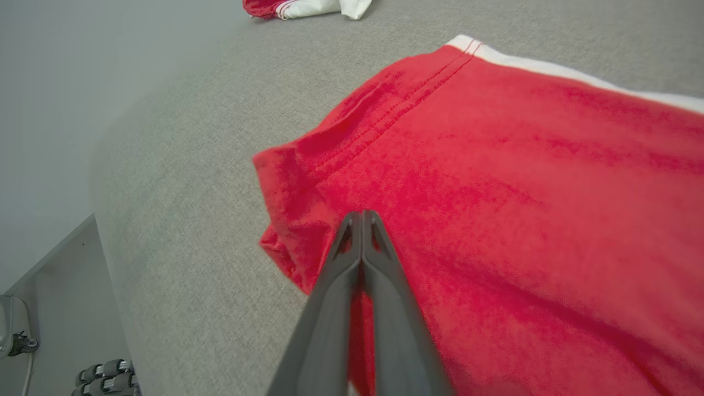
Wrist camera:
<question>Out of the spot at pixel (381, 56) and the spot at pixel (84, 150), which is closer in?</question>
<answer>the spot at pixel (381, 56)</answer>
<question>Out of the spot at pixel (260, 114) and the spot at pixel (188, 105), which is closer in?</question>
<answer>the spot at pixel (260, 114)</answer>
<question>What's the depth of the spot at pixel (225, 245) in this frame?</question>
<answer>6.8 inches</answer>
